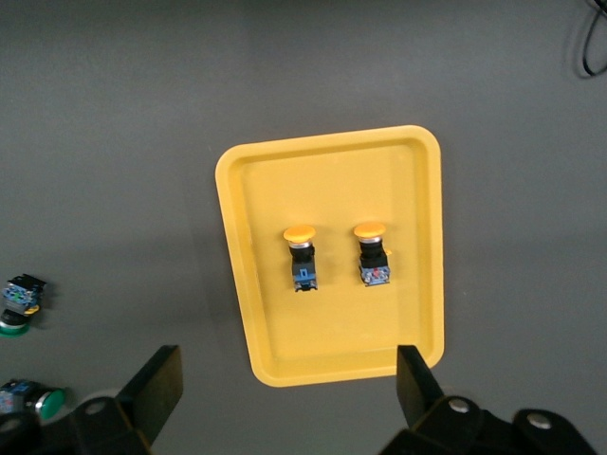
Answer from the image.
the yellow tray width (inches) = 11
viewer distance to the yellow tray (inches) = 18
